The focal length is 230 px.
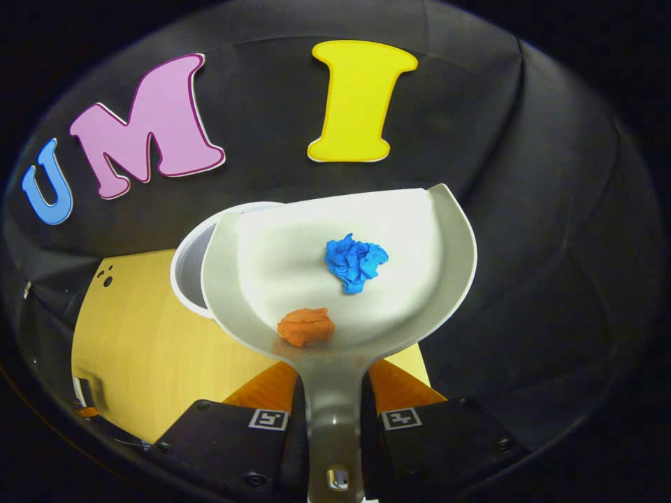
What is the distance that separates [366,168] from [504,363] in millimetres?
688

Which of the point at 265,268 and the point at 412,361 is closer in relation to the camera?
the point at 265,268

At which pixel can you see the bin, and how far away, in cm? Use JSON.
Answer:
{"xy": [189, 268], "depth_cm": 29.4}

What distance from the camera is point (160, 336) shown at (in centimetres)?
39.6

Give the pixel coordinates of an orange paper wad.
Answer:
[306,326]

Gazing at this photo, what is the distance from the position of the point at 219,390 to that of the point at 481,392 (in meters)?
0.740

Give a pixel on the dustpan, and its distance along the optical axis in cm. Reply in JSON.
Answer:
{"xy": [274, 258], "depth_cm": 17.5}

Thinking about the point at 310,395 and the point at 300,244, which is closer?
the point at 310,395

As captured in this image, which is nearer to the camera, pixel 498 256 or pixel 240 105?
pixel 240 105

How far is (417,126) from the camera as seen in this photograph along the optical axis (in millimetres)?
335

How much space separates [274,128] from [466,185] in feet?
1.540

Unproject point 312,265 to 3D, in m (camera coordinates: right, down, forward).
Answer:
(-0.018, 0.012, 0.169)

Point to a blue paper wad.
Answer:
(354, 260)

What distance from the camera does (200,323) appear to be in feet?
1.440

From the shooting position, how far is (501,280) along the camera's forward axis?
0.474 m

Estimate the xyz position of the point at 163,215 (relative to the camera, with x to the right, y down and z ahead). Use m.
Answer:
(-0.438, -0.108, 0.438)

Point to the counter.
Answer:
(141, 334)

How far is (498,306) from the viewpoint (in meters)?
0.485

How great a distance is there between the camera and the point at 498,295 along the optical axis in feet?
1.595

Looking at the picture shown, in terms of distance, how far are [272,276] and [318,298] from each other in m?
0.043

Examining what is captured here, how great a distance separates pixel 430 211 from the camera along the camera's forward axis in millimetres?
168

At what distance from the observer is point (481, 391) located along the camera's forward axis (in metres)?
0.456
